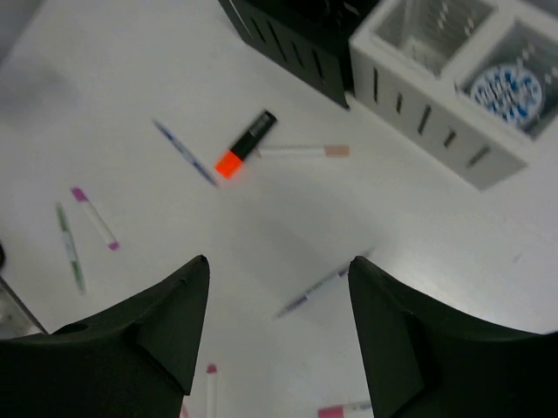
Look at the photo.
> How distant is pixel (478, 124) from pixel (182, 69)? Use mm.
413
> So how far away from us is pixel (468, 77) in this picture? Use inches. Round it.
11
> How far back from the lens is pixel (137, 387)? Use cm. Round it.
7
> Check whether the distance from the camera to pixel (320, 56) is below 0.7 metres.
yes
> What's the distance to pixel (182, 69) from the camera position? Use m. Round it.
0.51
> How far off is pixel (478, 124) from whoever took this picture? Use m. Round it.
0.28
